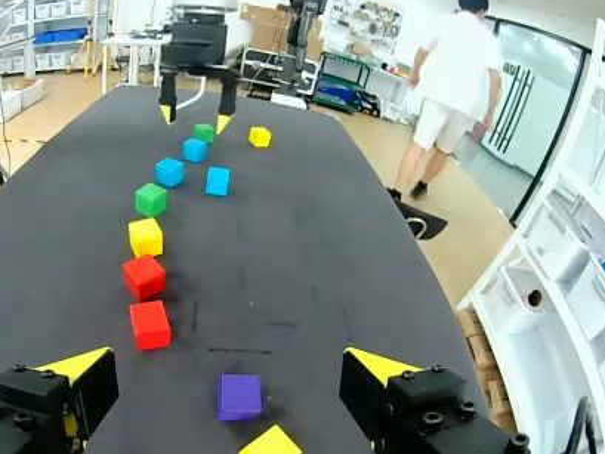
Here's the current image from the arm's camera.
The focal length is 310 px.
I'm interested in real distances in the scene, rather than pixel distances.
Euclidean distance pixel [357, 45] to pixel [414, 394] - 5143 millimeters
shallower of pixel [435, 191] and pixel [138, 391] - pixel [138, 391]
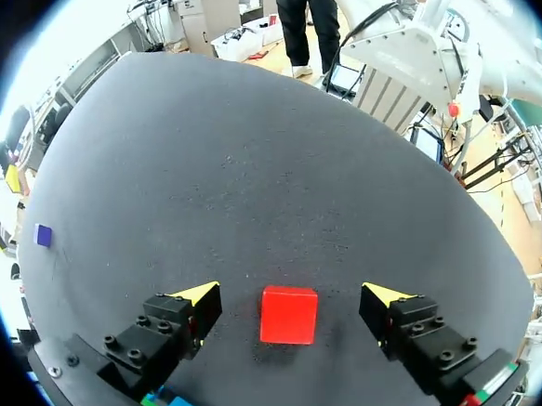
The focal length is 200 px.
Euclidean distance pixel [382, 281] to pixel [301, 348] - 80 millimeters
shallower of pixel [221, 370] and pixel [318, 64] - pixel [221, 370]
